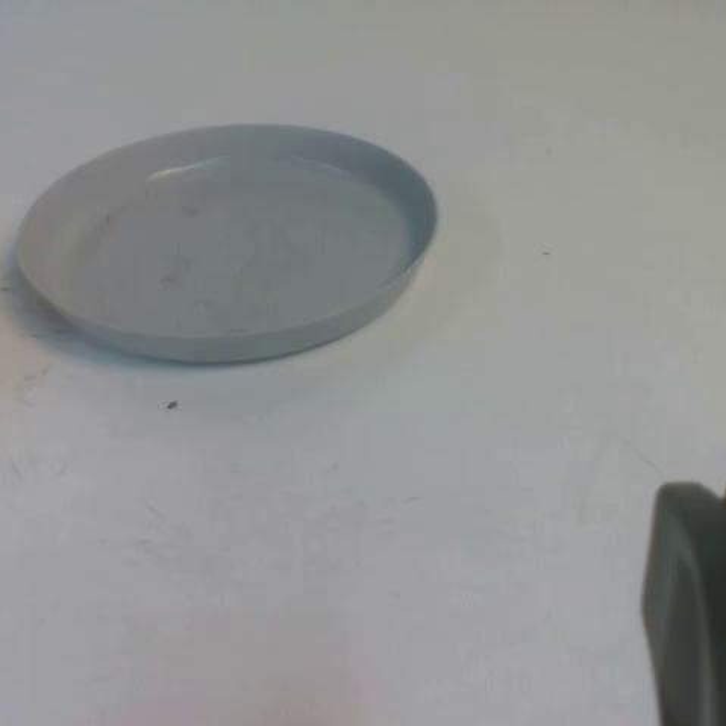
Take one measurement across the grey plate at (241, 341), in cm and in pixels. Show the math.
Real size ≈ 18.3 cm
Opposite edges: (19, 271), (437, 218)
Size in pixels = √((437 - 19)² + (271 - 218)²) = 421 px
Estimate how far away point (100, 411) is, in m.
0.335
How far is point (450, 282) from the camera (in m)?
0.401
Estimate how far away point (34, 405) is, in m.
0.337
